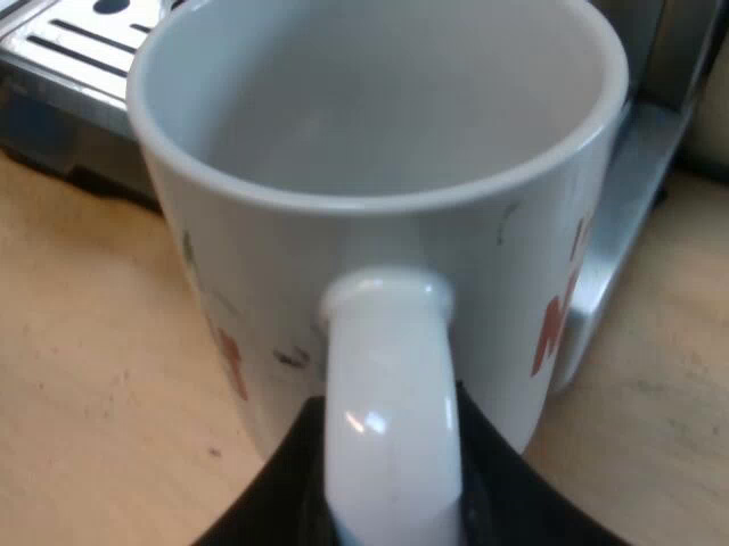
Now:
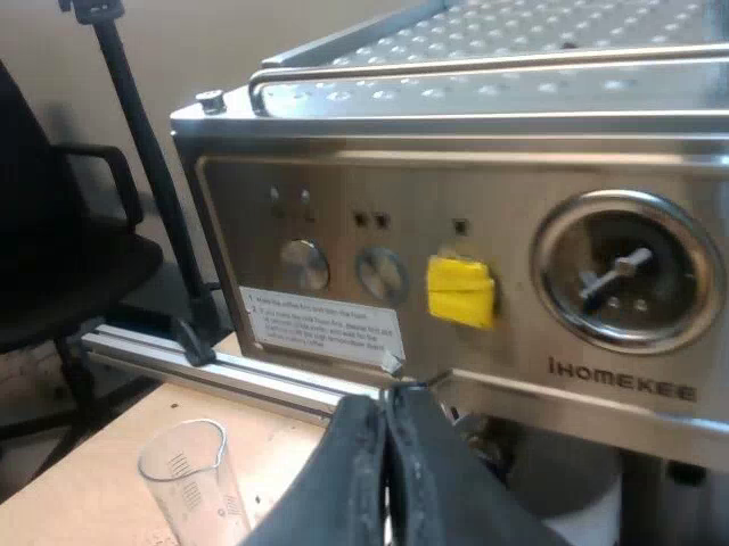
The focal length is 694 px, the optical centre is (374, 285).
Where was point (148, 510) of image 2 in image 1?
out of view
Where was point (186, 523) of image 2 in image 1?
out of view
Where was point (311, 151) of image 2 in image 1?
out of view
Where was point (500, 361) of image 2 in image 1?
out of view
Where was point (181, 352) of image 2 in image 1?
out of view
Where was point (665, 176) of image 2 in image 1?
out of view
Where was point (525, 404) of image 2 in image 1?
out of view
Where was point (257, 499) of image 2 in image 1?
out of view
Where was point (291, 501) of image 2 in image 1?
on the gripper
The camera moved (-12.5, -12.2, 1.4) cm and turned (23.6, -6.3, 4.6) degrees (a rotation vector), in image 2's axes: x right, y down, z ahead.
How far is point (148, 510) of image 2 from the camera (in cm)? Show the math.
Same point in image 1: out of view, so can't triangulate
Estimated depth ≈ 54.7 cm
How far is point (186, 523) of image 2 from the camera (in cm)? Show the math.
Same point in image 1: out of view, so can't triangulate
Estimated depth ≈ 42.5 cm
